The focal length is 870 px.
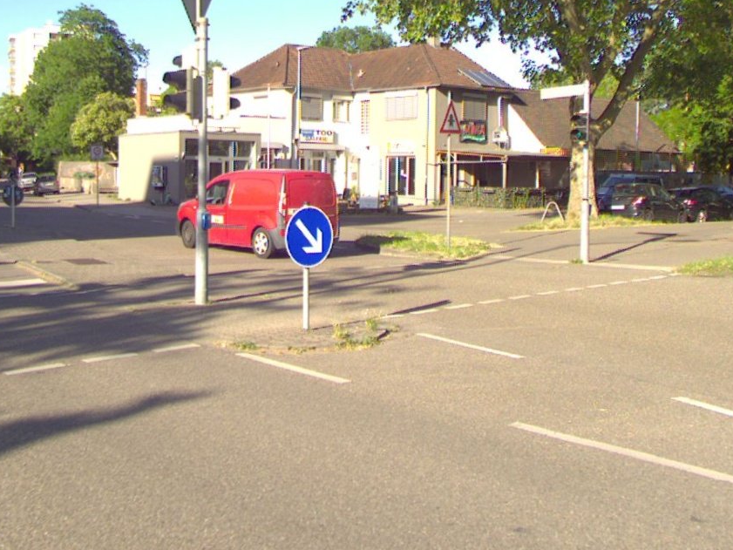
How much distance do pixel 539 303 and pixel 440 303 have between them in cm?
124

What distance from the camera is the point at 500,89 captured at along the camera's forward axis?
5190cm

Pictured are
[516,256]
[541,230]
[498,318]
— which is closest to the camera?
[498,318]

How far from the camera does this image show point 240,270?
14.2 metres

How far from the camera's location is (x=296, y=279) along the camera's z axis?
13.1m

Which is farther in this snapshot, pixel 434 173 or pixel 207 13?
pixel 434 173

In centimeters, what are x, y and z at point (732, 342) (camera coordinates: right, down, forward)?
(336, 58, 865)

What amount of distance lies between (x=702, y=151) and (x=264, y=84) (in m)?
30.2

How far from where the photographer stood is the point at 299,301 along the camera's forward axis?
10937mm

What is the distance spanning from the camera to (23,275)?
42.3 feet

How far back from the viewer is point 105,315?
941cm

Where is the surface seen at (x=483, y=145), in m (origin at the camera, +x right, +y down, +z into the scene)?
(6.49, -7.03, 49.38)

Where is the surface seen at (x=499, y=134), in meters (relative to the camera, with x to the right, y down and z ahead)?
(7.78, -8.02, 51.93)

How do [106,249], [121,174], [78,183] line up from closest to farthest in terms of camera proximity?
[106,249], [121,174], [78,183]

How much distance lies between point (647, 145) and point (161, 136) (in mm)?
30049

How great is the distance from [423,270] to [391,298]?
3.45 m

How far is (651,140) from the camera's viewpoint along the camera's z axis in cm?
5943

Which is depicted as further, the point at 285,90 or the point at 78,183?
the point at 78,183

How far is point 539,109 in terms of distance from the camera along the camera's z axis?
177 ft

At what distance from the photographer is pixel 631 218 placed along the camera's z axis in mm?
28606

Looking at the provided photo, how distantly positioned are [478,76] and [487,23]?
63.9 ft

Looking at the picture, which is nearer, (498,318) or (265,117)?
(498,318)

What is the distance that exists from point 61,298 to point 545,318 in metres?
5.82
